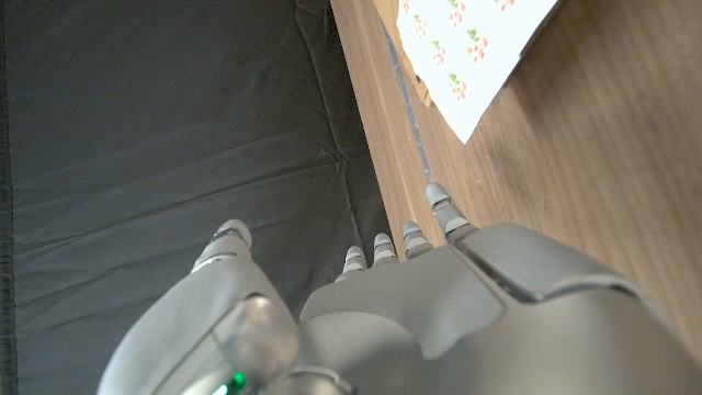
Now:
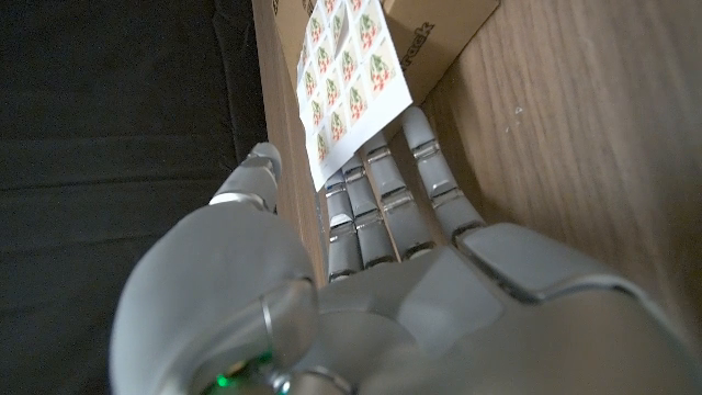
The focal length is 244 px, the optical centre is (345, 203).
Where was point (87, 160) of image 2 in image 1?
[230, 169]
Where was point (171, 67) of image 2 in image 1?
[271, 74]
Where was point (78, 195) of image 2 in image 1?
[230, 197]
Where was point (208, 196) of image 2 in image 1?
[317, 182]
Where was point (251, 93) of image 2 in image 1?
[338, 75]
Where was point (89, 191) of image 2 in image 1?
[236, 192]
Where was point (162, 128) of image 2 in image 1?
[274, 130]
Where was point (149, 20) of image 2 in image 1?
[250, 40]
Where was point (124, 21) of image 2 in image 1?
[234, 48]
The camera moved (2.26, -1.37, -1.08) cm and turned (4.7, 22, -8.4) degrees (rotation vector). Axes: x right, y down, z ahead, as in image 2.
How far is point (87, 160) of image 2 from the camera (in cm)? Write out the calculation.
Match in image 1: (230, 169)
Lens distortion: small
With the camera's turn undone = (230, 169) rotated by (-4.7, -22, 8.4) degrees = (92, 152)
Parallax in y = 152 - 160 = -8 px, too small to triangulate
Depth by eye ≈ 46.8 cm
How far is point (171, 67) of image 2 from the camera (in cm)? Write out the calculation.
Match in image 1: (271, 74)
Lens distortion: small, but non-square pixels can throw off triangulation
Depth by eye ≈ 56.2 cm
